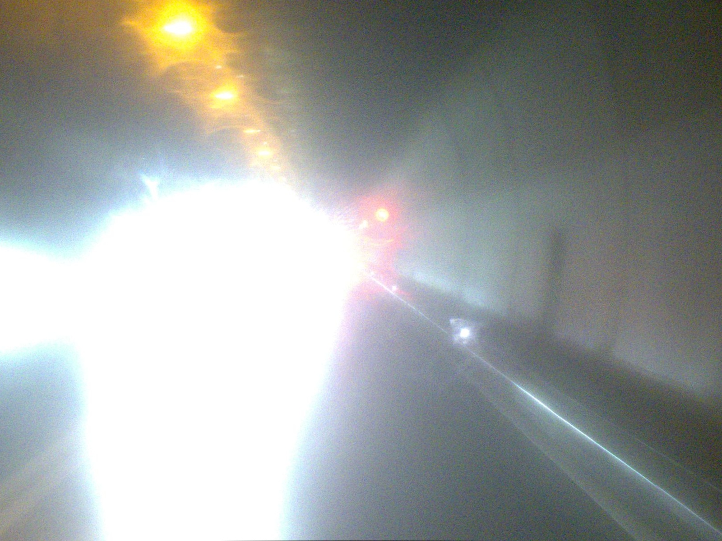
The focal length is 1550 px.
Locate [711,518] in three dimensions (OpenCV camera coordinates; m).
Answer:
(1.81, 1.27, 7.99)

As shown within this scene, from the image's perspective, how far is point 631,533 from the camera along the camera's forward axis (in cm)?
823

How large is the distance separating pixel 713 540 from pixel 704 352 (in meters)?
5.84

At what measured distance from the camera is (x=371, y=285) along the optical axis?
107 ft

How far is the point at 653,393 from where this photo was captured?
14.5 m

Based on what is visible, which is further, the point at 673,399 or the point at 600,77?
the point at 600,77

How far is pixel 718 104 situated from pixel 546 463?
159 inches

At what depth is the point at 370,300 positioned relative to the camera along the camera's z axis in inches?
1287

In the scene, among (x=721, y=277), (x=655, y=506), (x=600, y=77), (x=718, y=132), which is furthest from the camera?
(x=600, y=77)

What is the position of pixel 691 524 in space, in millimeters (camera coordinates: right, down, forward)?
(1705, 1301, 8001)

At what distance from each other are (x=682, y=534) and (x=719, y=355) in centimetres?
562

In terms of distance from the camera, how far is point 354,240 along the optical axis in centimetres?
3268

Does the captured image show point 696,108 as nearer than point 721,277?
No

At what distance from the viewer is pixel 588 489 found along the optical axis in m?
9.75

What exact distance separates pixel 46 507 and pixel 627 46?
10107 mm

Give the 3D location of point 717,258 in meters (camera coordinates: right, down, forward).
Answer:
(3.03, -0.11, 13.20)

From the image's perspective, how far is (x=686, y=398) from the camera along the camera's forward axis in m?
13.9

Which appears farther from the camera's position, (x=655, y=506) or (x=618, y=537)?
(x=655, y=506)

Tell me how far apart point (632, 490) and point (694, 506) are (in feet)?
3.94

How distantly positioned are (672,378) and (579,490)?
171 inches

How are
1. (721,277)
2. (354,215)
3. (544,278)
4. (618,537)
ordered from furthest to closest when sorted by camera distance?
(354,215)
(544,278)
(721,277)
(618,537)

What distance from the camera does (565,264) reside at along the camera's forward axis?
23827 millimetres

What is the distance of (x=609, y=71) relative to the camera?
17884 mm
